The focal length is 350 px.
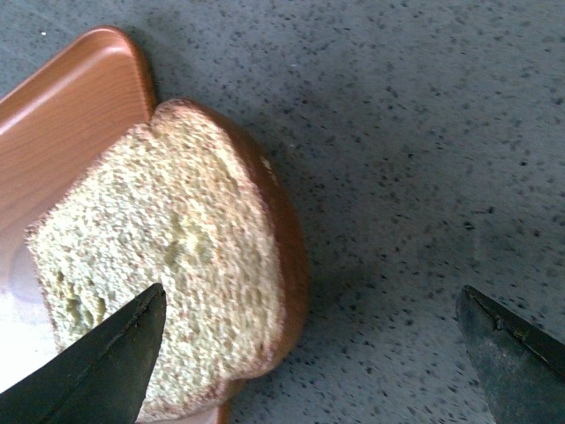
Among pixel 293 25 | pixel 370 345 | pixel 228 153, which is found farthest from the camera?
pixel 293 25

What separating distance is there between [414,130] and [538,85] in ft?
0.136

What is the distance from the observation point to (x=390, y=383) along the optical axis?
128 millimetres

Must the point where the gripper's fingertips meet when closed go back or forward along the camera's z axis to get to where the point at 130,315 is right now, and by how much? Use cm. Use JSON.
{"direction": "back", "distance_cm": 1.8}

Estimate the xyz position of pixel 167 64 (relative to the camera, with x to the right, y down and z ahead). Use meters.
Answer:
(-0.060, -0.079, 0.181)

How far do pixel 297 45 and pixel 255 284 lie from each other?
0.355ft

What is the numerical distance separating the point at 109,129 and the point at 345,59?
0.129 metres

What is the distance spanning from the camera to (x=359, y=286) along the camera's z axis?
13.5 centimetres

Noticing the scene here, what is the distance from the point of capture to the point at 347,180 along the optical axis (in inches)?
5.50

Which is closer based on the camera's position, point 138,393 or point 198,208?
point 138,393

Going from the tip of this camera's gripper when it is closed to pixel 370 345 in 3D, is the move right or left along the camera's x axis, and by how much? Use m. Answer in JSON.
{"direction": "right", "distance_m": 0.025}

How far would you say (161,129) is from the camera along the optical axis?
125 millimetres

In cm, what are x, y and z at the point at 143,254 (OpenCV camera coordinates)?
(-5.0, 1.4, 12.6)

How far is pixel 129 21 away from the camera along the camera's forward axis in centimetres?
19.4

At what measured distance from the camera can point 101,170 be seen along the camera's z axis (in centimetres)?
14.0

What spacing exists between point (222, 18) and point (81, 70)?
3.55 inches

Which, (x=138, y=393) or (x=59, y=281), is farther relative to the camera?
(x=59, y=281)

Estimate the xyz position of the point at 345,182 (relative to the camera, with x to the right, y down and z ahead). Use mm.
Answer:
(25, -13, 140)

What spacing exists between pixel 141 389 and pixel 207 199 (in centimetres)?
5.6

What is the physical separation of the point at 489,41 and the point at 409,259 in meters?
0.083

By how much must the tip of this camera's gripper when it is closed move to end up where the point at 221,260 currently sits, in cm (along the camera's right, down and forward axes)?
(-2.7, -0.9, 1.0)

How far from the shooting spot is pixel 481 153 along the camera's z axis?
0.404 ft

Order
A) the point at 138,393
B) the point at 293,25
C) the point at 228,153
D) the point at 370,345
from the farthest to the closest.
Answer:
the point at 293,25
the point at 370,345
the point at 228,153
the point at 138,393

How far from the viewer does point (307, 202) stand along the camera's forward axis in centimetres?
14.5

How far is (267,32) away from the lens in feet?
0.525

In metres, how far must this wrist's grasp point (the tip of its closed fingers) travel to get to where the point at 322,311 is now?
0.043

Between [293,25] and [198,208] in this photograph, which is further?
[293,25]
